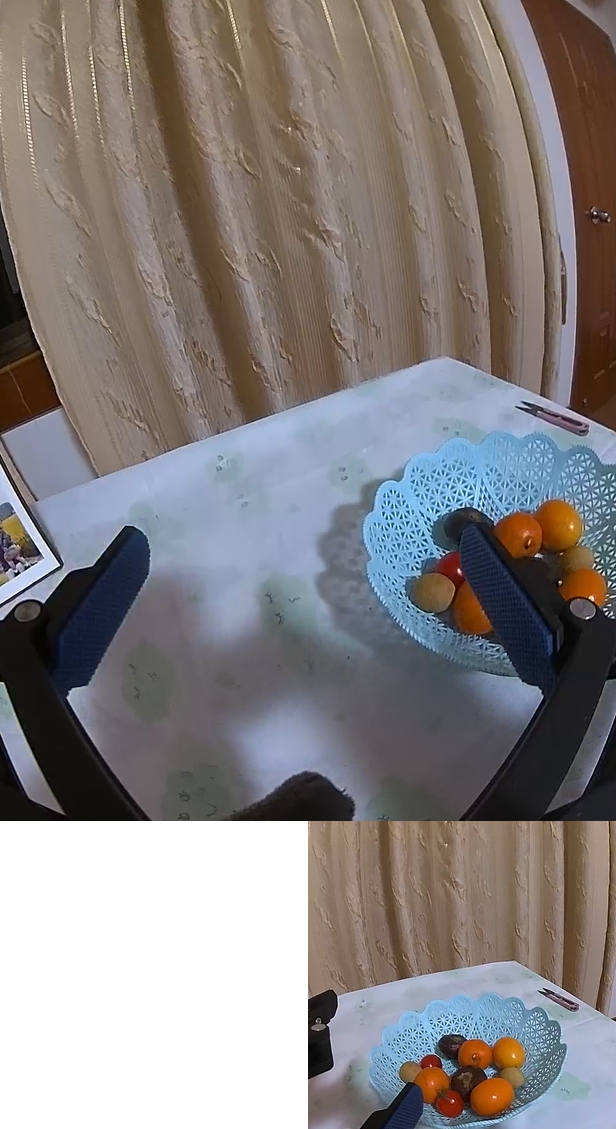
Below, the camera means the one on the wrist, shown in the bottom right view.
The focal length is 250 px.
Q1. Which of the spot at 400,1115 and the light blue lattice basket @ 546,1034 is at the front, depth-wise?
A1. The spot at 400,1115

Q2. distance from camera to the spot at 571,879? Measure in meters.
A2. 0.82 meters

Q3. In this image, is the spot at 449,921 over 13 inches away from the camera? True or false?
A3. True

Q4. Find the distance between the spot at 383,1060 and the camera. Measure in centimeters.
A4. 26 centimeters

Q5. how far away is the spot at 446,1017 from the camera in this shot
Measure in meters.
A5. 0.34 meters

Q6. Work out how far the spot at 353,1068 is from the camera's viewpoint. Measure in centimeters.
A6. 32 centimeters

